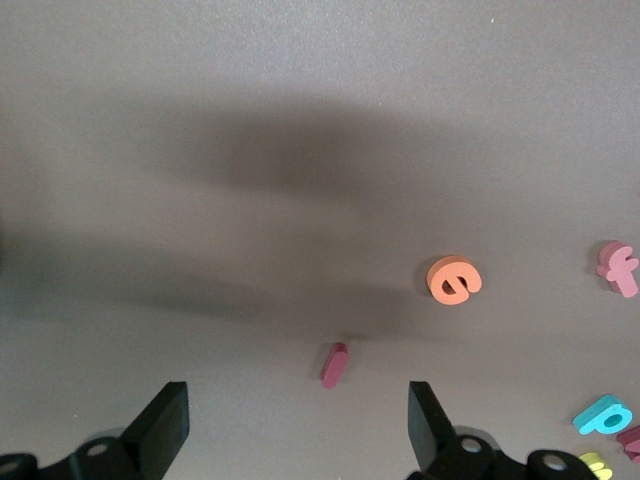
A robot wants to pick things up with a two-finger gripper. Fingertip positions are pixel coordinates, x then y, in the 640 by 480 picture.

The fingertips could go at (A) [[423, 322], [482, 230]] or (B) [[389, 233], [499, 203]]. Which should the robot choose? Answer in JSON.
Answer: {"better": "A", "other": "misses"}

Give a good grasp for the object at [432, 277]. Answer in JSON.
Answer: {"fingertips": [[413, 303], [490, 253]]}

